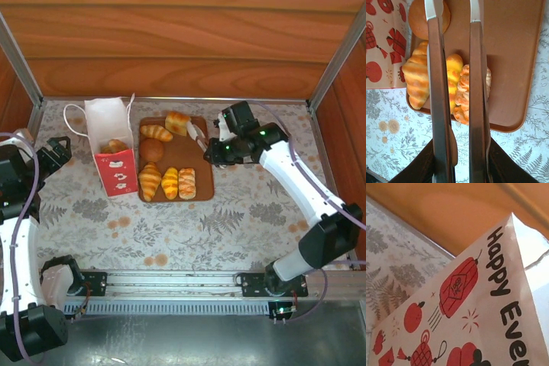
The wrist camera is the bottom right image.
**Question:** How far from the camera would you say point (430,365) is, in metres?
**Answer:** It's about 0.25 m away.

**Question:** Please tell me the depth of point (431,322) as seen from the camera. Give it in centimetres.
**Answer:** Its depth is about 27 cm.

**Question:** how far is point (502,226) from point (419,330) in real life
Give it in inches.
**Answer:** My estimate is 5 in.

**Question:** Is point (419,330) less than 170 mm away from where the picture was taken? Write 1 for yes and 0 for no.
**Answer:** 0

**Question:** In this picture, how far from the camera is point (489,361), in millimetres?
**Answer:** It's roughly 195 mm from the lens.

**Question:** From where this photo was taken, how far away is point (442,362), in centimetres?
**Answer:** Maybe 24 cm.

